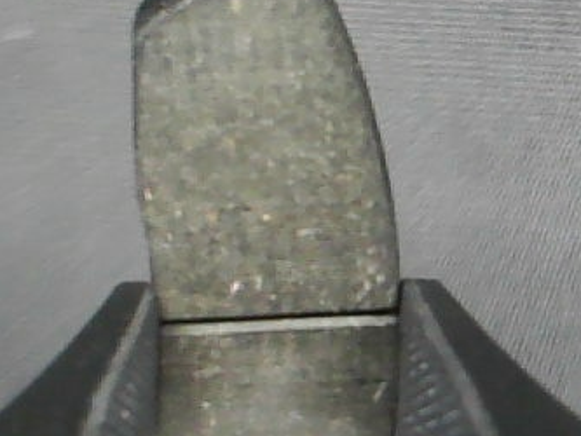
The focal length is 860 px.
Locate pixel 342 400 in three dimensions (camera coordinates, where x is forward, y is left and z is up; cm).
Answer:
(11.9, -0.7, -2.4)

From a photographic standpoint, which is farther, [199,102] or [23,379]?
[23,379]

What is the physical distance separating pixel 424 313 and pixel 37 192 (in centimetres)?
16.2

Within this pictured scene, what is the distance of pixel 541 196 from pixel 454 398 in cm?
15.9

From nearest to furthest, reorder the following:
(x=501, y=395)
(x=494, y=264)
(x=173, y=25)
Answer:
(x=501, y=395), (x=173, y=25), (x=494, y=264)

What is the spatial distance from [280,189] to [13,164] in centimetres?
15.1

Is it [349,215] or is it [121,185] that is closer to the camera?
[349,215]

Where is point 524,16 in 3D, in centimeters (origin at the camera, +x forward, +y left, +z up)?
(24.5, -6.8, 5.8)

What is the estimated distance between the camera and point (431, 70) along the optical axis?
0.802 feet

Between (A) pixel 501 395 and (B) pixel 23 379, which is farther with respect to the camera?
(B) pixel 23 379

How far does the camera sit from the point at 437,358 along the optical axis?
3.94 inches

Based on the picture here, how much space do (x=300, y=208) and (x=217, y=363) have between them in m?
0.024

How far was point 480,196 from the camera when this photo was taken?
241 millimetres

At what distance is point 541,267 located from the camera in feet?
0.786

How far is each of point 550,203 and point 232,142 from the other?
0.149 m

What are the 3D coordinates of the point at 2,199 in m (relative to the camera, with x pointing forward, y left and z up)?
(0.244, 0.082, 0.005)

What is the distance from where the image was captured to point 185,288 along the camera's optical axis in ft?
0.383

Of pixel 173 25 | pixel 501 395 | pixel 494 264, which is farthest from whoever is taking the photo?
pixel 494 264

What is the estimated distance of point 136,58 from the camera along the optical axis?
0.114 meters

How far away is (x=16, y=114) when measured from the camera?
0.806 feet

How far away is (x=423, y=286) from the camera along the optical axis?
118 mm

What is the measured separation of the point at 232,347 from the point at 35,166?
5.75 inches

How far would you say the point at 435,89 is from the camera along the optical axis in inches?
9.61
